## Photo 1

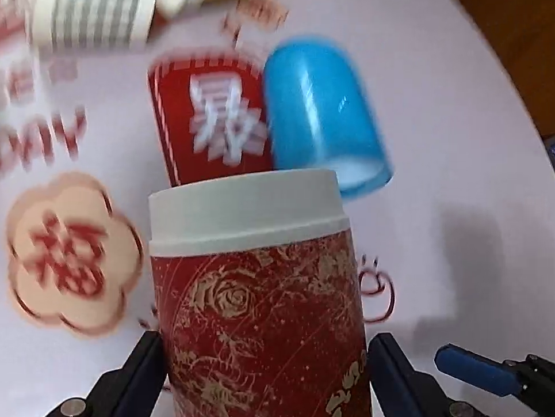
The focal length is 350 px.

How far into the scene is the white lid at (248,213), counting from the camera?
about 3.7 inches
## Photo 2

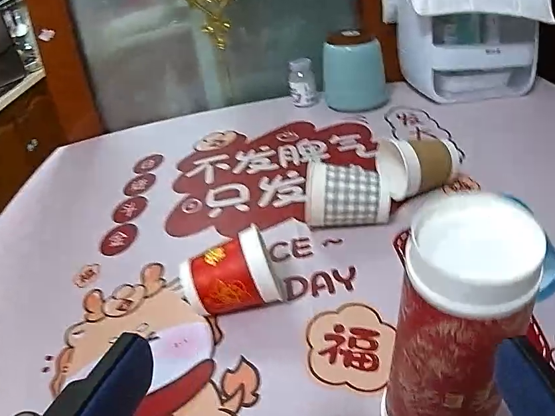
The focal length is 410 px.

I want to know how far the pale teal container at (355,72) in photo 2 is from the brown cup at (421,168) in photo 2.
about 11.6 inches
